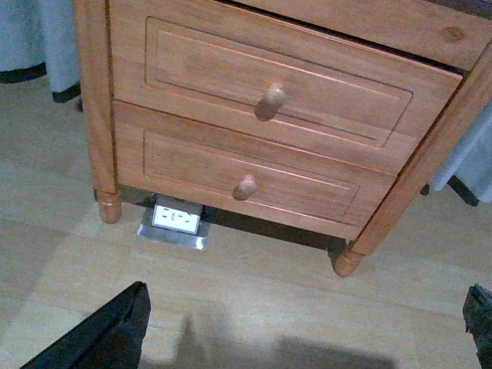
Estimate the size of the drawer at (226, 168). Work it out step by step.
True size ≈ 35.8 cm
Edge pixels: (116, 141), (374, 206)
Apparent size = √((374 − 116)² + (206 − 141)²) = 266 px
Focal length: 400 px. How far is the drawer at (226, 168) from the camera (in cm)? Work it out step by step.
Distance from the camera = focal length × true size / apparent size = 400 × 35.8 / 266 = 53.8 cm
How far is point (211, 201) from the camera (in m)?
0.59
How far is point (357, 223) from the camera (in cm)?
58.9
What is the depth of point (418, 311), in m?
0.71
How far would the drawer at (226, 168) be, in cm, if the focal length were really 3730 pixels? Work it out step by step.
Distance from the camera = focal length × true size / apparent size = 3730 × 35.8 / 266 = 502.0 cm
